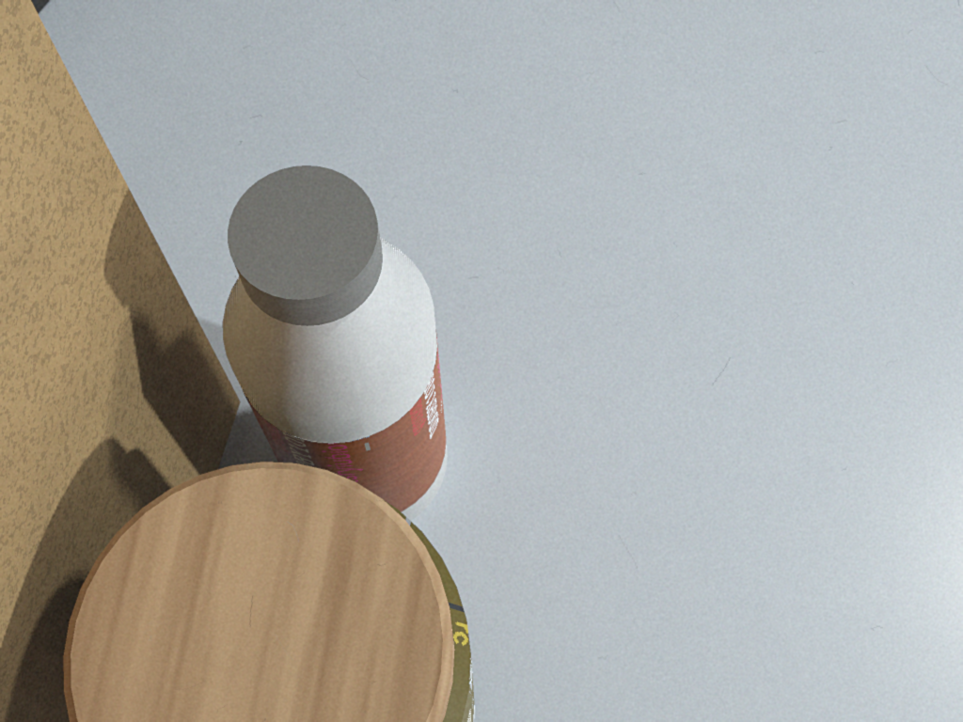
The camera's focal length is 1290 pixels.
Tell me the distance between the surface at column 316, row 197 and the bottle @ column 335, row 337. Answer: 3.0 cm
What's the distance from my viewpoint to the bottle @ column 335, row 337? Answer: 27.0 cm
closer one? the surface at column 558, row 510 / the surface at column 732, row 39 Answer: The surface at column 558, row 510
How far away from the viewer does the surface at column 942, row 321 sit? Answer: 41.1 cm
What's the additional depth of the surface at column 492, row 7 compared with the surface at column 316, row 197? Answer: 19.7 cm
